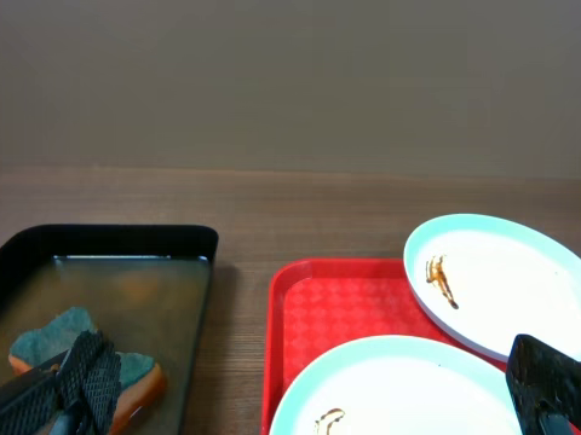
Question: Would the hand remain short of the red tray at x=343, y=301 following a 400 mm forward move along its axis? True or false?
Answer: False

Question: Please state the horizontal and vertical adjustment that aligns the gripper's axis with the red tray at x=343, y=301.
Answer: Right 2.9 cm; down 15.3 cm

